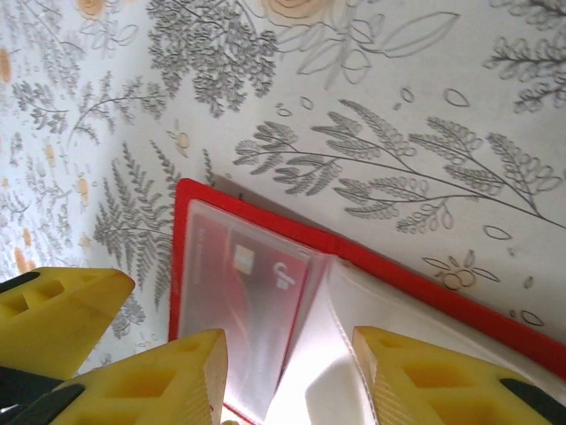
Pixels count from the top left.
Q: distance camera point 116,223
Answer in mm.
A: around 224 mm
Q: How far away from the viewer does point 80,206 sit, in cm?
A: around 25.4 cm
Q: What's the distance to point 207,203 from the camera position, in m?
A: around 0.148 m
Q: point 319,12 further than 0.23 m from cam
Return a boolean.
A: false
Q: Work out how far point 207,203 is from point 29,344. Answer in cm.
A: around 9.4 cm
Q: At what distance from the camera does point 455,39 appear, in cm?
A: around 8.8 cm
